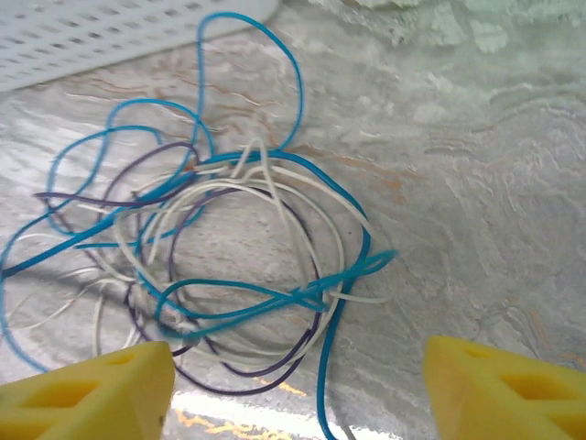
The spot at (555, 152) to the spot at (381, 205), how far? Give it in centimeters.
Approx. 6.5 centimeters

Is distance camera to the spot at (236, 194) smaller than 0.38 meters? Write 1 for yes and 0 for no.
1

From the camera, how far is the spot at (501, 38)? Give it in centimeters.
Approx. 14.2 centimeters

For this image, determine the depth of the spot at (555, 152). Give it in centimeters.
Approx. 13.0 centimeters

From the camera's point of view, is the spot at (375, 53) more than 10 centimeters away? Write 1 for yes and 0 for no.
1

